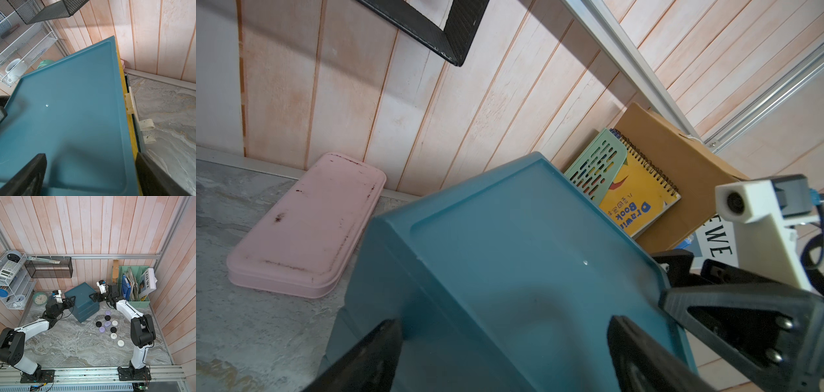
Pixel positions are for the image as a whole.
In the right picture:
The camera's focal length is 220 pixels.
[request] How far across, left or right, is the flat pink case located at (308, 224) from the jaws?
(A) 22.5 centimetres right
(B) 22.5 centimetres left
[reply] B
[request] distance camera the flat pink case located at (308, 224)
(A) 25.2 centimetres
(B) 12.7 centimetres
[reply] A
